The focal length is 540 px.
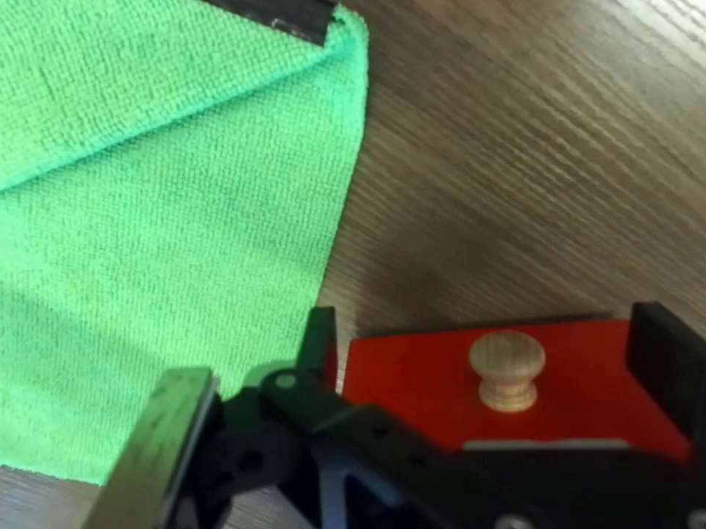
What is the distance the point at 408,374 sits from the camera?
20.5 centimetres

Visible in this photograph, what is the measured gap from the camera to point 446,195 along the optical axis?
0.207 m

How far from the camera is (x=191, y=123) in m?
0.204

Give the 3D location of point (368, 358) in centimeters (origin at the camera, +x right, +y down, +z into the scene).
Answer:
(0.7, 3.9, 22.2)

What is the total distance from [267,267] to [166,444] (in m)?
0.134

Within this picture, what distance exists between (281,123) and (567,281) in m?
0.130

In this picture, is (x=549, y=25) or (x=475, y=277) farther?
(x=475, y=277)

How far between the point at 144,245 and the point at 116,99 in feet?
0.193

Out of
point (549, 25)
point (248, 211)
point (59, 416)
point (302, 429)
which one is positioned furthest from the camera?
point (59, 416)

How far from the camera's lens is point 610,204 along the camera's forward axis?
20.1cm

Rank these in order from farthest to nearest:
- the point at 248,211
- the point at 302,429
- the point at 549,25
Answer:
the point at 248,211 > the point at 549,25 > the point at 302,429

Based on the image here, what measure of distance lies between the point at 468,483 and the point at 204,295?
176 millimetres

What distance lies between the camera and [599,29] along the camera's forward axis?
0.573 ft

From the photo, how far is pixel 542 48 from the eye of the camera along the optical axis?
17.9 cm

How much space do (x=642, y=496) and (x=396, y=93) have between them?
0.150 metres

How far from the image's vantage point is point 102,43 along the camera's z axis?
0.622ft

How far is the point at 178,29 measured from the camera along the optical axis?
18.6cm

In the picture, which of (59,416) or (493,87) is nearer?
(493,87)

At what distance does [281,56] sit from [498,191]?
0.092 metres

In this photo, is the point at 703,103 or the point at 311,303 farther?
the point at 311,303

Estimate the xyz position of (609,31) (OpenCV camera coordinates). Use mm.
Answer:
(85, -78, 174)

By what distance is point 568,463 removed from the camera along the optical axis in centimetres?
9.0

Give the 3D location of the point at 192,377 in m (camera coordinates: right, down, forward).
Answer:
(-0.033, 0.024, 0.116)
